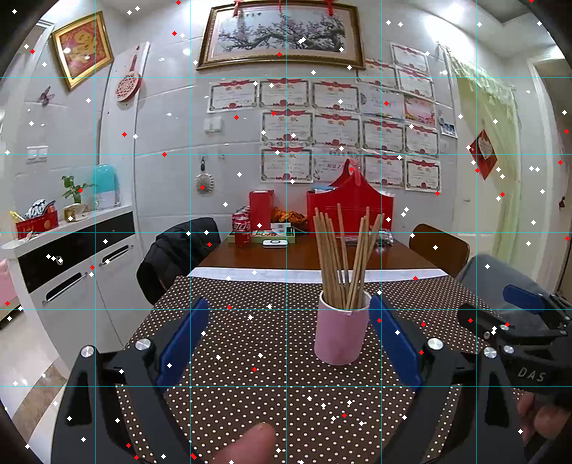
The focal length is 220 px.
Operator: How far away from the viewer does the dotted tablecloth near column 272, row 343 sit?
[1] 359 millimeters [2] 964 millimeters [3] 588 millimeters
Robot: 1
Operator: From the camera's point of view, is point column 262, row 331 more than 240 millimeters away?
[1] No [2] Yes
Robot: 2
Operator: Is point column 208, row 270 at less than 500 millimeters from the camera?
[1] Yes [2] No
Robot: 2
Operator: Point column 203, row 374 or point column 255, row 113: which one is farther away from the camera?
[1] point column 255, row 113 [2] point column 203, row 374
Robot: 1
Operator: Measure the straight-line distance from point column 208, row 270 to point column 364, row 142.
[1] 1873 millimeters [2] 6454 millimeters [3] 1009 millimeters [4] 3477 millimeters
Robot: 3
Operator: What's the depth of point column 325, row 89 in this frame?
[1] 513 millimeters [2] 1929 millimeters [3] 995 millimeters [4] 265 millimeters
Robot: 3
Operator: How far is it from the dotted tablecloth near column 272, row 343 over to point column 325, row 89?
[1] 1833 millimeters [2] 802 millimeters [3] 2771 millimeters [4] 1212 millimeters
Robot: 4
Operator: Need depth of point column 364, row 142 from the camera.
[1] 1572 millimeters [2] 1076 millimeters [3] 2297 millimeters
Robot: 2
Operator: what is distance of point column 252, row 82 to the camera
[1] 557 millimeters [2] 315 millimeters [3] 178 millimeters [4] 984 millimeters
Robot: 4
